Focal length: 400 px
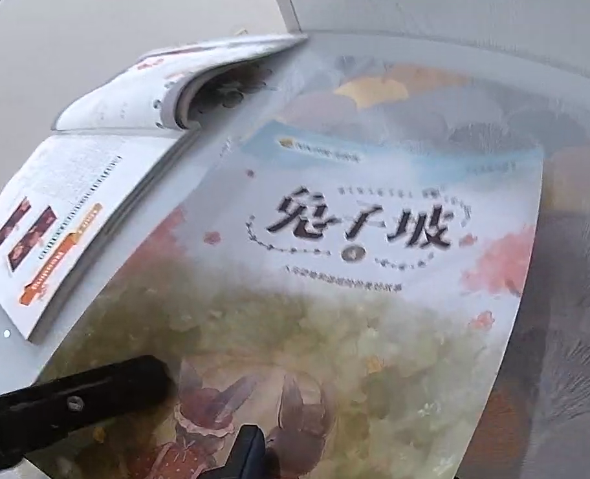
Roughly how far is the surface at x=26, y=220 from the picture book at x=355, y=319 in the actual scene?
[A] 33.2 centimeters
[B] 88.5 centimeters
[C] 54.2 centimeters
A
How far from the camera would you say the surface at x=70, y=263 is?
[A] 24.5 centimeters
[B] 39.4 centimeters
A
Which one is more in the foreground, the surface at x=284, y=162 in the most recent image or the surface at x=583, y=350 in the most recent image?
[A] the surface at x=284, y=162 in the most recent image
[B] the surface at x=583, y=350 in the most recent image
B
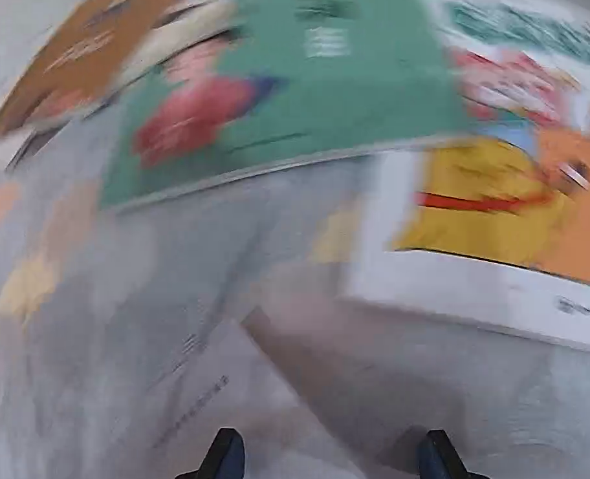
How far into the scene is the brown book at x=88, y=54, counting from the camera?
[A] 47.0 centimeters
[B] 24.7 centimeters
B
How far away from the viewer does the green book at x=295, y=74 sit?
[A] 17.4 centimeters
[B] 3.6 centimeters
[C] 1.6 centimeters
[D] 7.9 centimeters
A
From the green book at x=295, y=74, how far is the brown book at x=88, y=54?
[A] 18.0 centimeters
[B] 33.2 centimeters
A
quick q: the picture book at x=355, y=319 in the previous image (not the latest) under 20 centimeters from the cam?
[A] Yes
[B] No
A
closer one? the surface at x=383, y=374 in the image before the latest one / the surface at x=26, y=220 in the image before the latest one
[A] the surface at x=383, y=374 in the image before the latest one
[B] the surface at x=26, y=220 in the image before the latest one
A
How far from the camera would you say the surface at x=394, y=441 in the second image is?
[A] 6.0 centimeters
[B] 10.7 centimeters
B
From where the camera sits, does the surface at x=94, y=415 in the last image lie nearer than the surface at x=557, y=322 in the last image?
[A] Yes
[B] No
B
